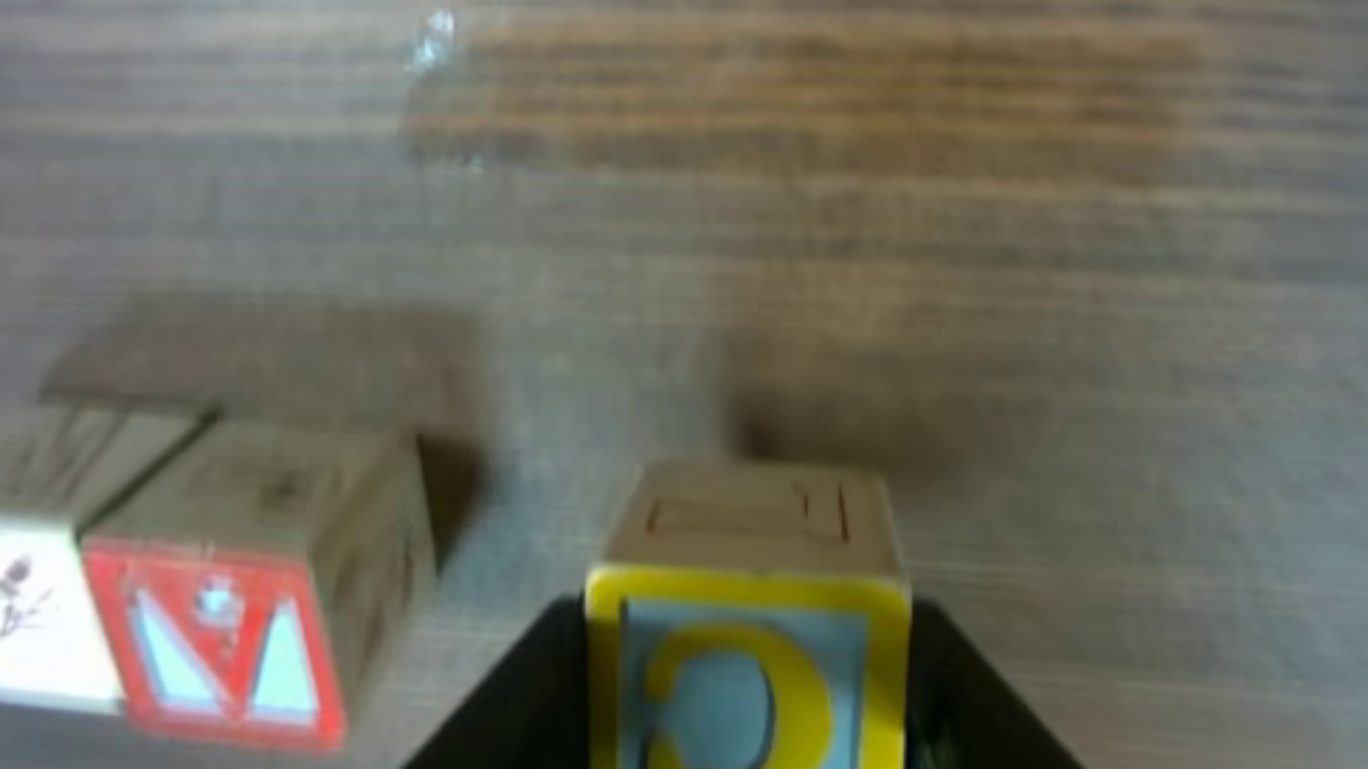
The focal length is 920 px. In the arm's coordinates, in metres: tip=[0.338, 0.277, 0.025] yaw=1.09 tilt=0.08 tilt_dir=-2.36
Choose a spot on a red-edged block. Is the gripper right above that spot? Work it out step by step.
Red-edged block: pixel (215, 629)
Where the gripper would land: (746, 642)
Gap right in the image: about -0.066 m
Gap up in the image: about -0.011 m
Image right, in the arm's axes = (cos(yaw), sin(yaw)) = (cos(1.09), sin(1.09)) = (0.462, 0.887)
Image up, in the arm's axes = (-sin(yaw), cos(yaw)) = (-0.887, 0.462)
Move = gap right * image right + gap up * image up = -0.066 * (0.462, 0.887) + (-0.011) * (-0.887, 0.462) = (-0.021, -0.064) m
Target = tip + move = (0.338, 0.277) + (-0.021, -0.064) = (0.317, 0.213) m
Distance to move = sqrt((-0.021)^2 + (-0.064)^2) = 0.067 m
Lined up (within 0.02 m)? 0.067 >= 0.02, so no
